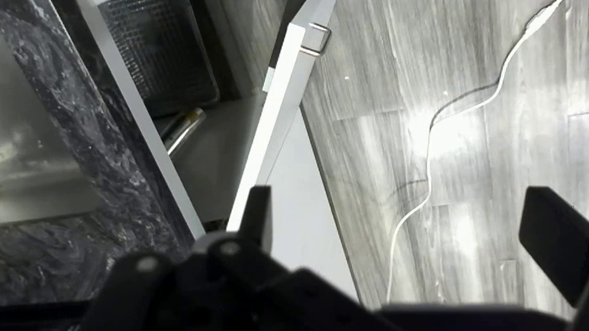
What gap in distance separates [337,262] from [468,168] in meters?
0.544

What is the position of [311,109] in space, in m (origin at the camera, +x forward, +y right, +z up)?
(1.477, 0.054, 0.179)

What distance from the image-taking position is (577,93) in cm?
132.0

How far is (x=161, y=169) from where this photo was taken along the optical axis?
668 mm

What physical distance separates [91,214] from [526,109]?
1229mm

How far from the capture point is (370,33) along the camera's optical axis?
1.322 meters

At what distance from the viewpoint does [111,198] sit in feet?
2.131

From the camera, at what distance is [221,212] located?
943 mm

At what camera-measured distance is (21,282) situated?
79.4 cm

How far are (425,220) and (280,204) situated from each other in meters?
0.742

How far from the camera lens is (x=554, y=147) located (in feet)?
4.653

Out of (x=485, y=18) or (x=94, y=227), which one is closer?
(x=94, y=227)

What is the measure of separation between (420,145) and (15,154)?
1113mm

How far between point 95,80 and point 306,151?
882 mm

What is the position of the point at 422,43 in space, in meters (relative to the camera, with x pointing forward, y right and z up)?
(1.317, 0.367, 0.351)

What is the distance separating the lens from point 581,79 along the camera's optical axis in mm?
1295

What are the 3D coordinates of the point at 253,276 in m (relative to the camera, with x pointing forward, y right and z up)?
(0.104, -0.009, -0.025)

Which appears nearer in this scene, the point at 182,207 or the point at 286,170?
the point at 182,207

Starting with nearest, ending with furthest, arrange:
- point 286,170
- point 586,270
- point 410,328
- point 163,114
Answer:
point 410,328, point 586,270, point 286,170, point 163,114

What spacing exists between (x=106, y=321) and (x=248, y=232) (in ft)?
0.146

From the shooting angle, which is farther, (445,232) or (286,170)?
(445,232)

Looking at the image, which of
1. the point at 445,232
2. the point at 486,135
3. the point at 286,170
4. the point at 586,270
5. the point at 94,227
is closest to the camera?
the point at 586,270

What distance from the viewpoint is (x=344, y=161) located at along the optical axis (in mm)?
1565
